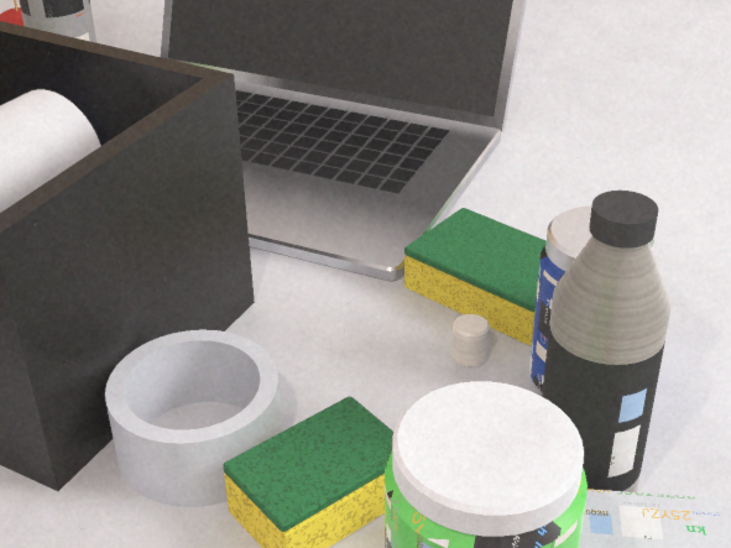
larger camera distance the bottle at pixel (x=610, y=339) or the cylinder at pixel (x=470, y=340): cylinder
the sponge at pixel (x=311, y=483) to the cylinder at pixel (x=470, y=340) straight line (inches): 6.4
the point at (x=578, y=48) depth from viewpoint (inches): 42.7
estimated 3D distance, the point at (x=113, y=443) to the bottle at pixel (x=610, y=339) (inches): 11.7
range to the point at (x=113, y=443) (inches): 25.0
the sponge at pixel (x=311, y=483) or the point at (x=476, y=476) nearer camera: point at (x=476, y=476)
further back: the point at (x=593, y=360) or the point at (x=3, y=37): point at (x=3, y=37)
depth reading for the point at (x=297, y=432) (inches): 23.1
